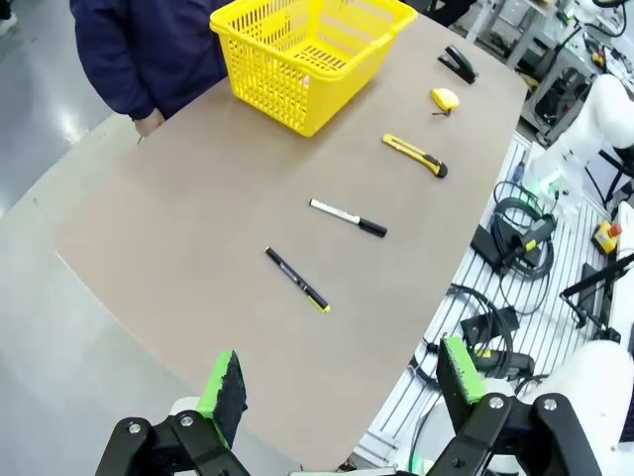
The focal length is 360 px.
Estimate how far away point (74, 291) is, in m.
1.274
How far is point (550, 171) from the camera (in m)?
0.865
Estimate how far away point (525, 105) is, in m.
2.090
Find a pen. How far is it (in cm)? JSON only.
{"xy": [298, 281], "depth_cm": 53.2}
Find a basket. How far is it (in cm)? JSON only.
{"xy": [309, 52], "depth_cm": 76.7}
